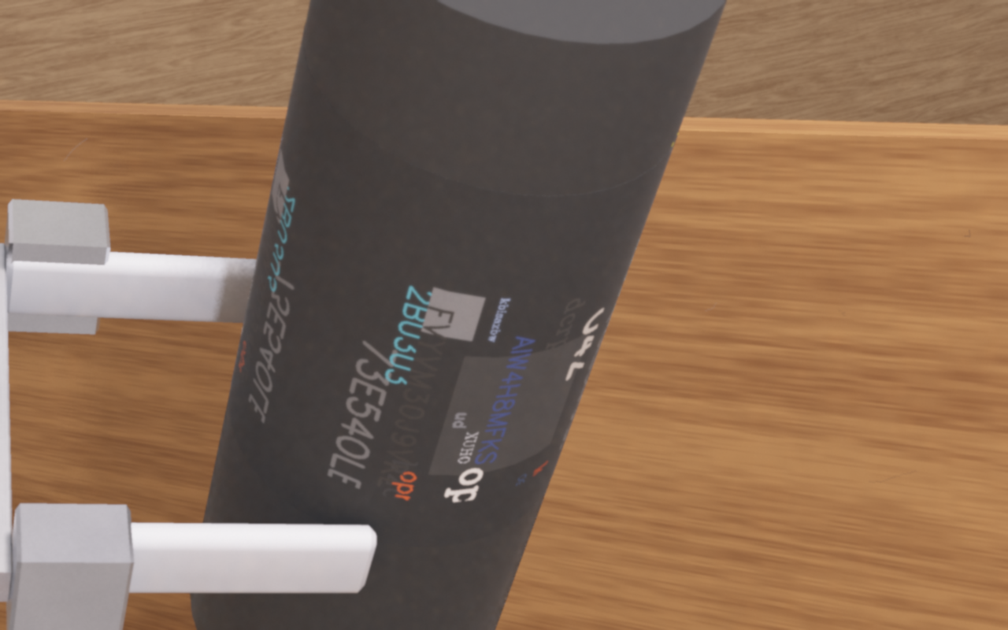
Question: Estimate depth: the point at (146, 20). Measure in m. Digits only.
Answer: 2.529

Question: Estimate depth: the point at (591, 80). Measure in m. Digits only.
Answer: 0.413

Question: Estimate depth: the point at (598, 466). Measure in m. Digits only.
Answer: 0.814

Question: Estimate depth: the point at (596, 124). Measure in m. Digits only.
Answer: 0.422

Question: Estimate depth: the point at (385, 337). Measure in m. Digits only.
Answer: 0.461

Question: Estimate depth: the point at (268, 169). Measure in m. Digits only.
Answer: 0.870

